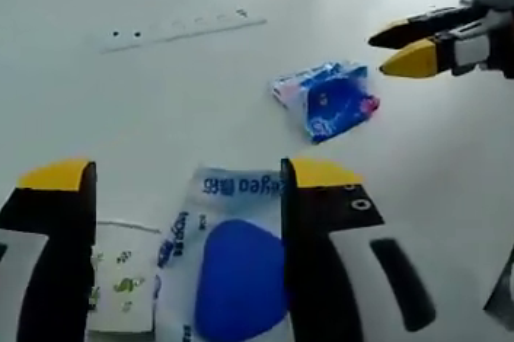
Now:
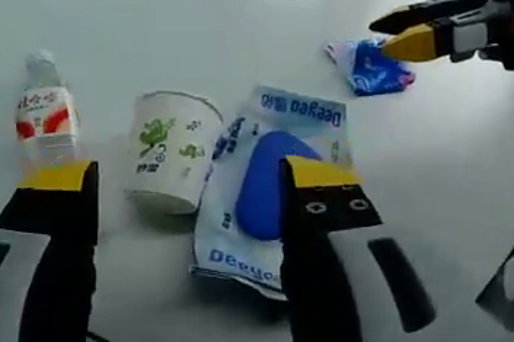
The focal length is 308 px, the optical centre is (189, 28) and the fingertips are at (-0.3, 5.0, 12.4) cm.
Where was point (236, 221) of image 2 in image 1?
[198, 334]
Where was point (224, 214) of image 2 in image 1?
[184, 328]
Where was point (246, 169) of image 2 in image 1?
[200, 272]
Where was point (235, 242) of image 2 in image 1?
out of view
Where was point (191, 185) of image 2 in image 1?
[136, 317]
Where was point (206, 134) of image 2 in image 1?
[141, 259]
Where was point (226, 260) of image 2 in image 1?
out of view
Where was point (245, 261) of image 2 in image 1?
out of view
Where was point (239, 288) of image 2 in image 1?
out of view
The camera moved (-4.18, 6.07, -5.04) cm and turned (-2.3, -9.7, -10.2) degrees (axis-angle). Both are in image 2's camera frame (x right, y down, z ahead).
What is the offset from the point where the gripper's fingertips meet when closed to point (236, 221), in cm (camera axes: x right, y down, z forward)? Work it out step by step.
In image 1: (198, 334)
Lens distortion: too large to triangulate
Estimated depth: about 18.6 cm
Right of the camera: about 3.4 cm
Down from the camera: about 13.8 cm
Offset = (right, down, depth) - fingertips = (3.4, 13.8, 18.6) - (-0.3, 5.0, 12.4) = (3.7, 8.8, 6.2) cm
Would the fingertips close on that exact spot? no
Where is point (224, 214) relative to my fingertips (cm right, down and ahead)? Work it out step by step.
In image 1: (184, 328)
Lens distortion: too large to triangulate
Estimated depth: about 18.9 cm
Right of the camera: about 2.6 cm
Down from the camera: about 13.3 cm
Offset = (right, down, depth) - fingertips = (2.6, 13.3, 18.9) - (-0.3, 5.0, 12.4) = (2.9, 8.3, 6.5) cm
Would the fingertips close on that exact spot? no
